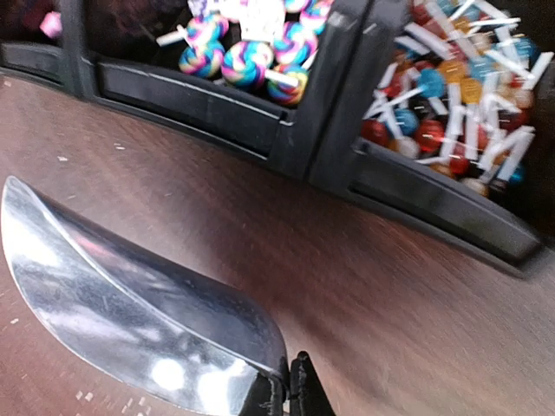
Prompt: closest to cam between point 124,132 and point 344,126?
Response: point 344,126

